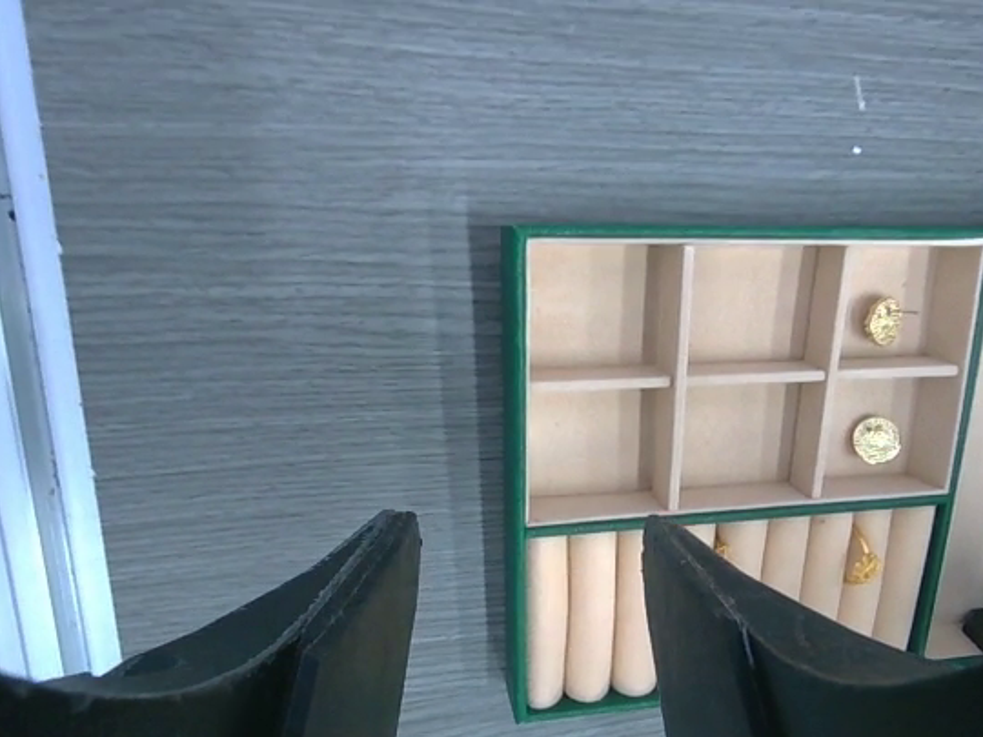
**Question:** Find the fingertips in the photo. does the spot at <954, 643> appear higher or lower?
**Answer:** lower

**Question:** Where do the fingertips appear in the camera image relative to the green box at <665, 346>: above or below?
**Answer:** below

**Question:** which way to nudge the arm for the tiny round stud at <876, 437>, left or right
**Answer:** right

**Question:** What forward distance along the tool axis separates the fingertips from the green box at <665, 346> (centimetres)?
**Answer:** 8.7

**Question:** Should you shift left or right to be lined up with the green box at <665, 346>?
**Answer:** right

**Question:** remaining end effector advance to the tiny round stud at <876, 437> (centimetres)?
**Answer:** 7.9

